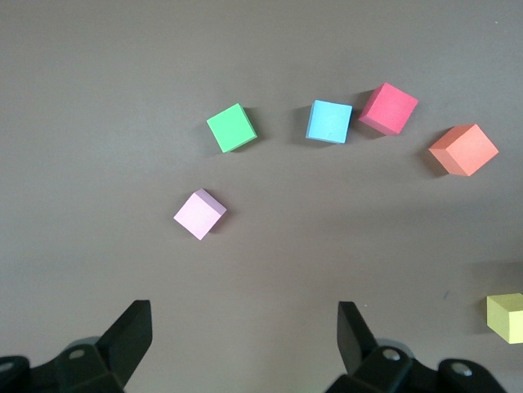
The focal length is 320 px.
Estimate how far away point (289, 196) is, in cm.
59.5
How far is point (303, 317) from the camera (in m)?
0.63
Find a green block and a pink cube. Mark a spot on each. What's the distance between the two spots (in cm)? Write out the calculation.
Green block: pixel (230, 128), depth ≈ 52.1 cm
Pink cube: pixel (200, 213), depth ≈ 54.8 cm
Gap across the image ≈ 15.1 cm
Depth gap = 54.8 - 52.1 = 2.7 cm
Total distance = √(gap across the image² + depth gap²) = √(15.1² + 2.7²) = 15.3 cm
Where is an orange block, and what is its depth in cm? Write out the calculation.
Location: (465, 149)
Opposite edges: (448, 132), (479, 168)
Size in the image = √((479 - 448)² + (168 - 132)²) = 48 px
Physical size ≈ 8.1 cm
Distance from the camera = focal length · physical size / size in the image = 320 · 8.1 / 48 = 54.0 cm
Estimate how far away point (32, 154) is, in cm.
60.5
